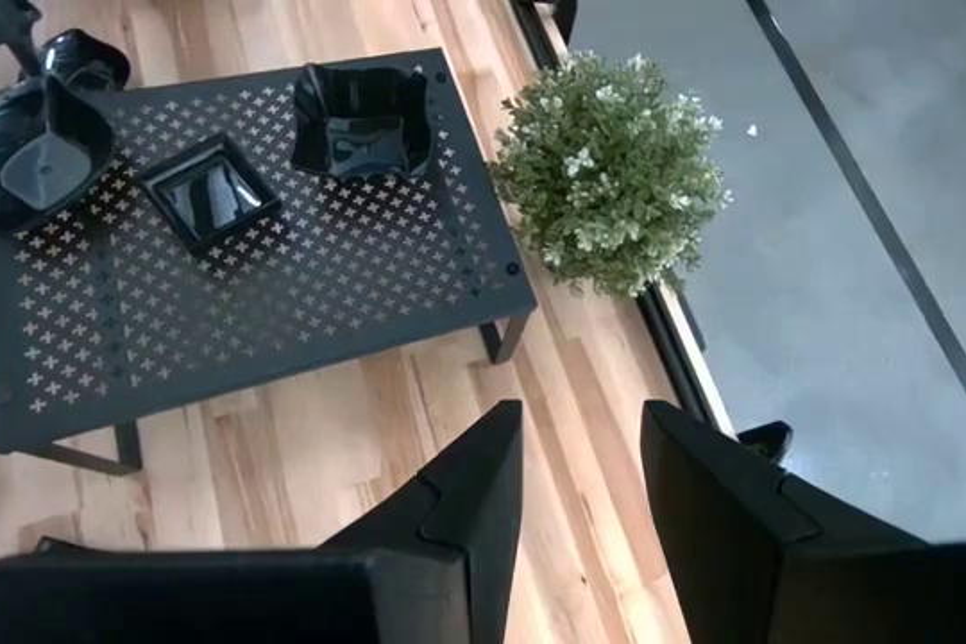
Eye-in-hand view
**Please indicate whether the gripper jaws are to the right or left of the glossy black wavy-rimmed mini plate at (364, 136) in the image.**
right

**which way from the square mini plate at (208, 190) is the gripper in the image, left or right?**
right

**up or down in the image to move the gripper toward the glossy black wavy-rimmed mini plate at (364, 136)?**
up

